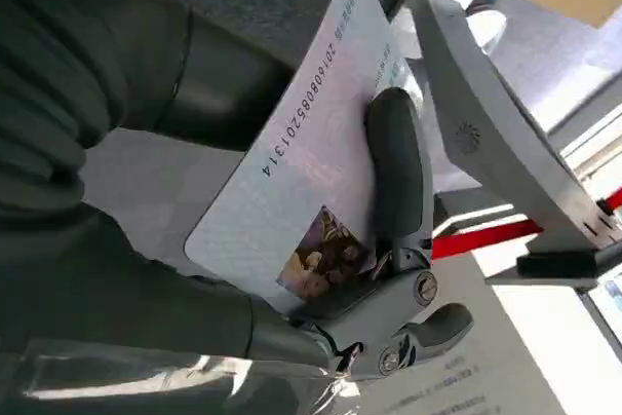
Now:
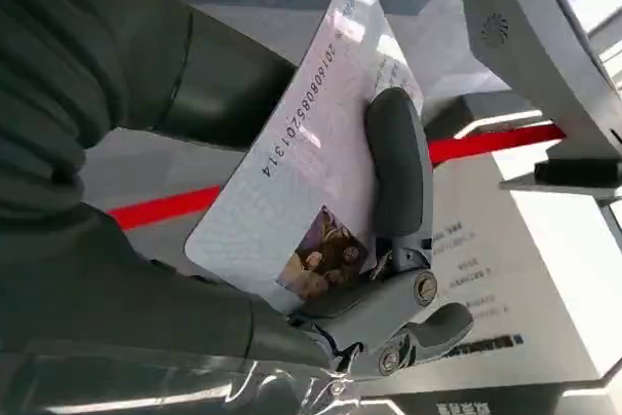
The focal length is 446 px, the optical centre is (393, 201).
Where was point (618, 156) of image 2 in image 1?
[593, 247]
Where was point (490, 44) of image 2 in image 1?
[464, 151]
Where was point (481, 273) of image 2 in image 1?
[469, 372]
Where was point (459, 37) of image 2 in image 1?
[430, 141]
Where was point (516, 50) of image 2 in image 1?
[487, 154]
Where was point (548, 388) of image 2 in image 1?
out of view
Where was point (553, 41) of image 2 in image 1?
[520, 144]
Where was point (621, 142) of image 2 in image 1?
[594, 233]
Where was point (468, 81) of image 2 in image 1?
[442, 180]
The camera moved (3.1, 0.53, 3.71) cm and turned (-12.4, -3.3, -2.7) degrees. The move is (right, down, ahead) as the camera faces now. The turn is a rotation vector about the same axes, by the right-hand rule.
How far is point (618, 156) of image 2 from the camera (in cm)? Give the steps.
Same point in image 1: (593, 247)
Lens distortion: small
With the camera's turn undone = (593, 247) rotated by (12.4, 3.3, 2.7) degrees = (624, 160)
Shift in x = 624 − 618 = 6 px, too small to triangulate
Depth ≈ 104.4 cm
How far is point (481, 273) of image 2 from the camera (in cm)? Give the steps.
Same point in image 1: (469, 372)
Lens distortion: small
With the camera's turn undone = (469, 372) rotated by (12.4, 3.3, 2.7) degrees = (485, 273)
Shift in x = 485 − 481 = 4 px, too small to triangulate
Depth ≈ 341.4 cm
